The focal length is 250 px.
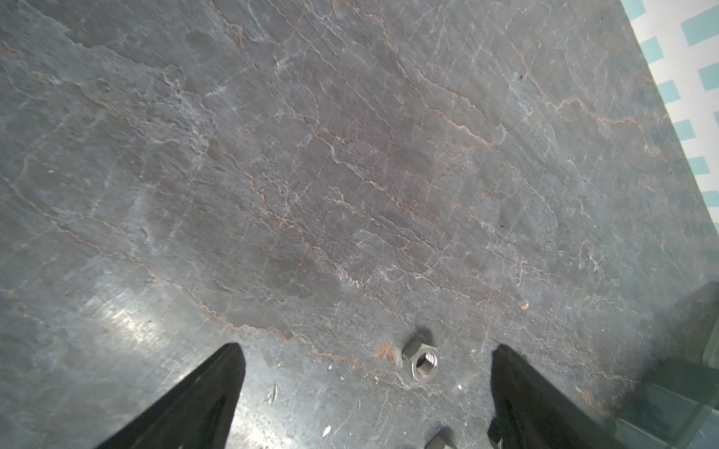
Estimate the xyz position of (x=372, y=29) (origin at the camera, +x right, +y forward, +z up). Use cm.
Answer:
(0.7, 18.0, 12.7)

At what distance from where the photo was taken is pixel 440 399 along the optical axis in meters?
0.193

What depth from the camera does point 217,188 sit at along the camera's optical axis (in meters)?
0.144

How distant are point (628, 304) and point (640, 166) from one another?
0.154m

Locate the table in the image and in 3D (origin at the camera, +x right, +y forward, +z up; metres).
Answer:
(349, 156), at (-0.009, 0.172, 0.040)

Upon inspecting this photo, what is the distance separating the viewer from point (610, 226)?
27.5cm

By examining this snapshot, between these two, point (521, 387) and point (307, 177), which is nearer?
point (521, 387)

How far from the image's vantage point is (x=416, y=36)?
0.194 metres

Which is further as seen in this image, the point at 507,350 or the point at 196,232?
the point at 196,232

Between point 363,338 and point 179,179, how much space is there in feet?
0.472

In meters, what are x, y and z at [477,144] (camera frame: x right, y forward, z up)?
(0.097, 0.212, 0.058)

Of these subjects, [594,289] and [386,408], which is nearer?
[386,408]

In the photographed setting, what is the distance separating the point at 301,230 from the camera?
6.28 inches

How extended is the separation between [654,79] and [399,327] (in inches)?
17.60

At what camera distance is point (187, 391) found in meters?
0.070

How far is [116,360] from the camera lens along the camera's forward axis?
126 millimetres

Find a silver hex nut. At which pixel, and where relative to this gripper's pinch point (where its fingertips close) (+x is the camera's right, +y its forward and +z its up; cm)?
[422, 361], offset (4.4, 8.9, -4.8)

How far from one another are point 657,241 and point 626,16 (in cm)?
25.8

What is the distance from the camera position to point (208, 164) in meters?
0.142
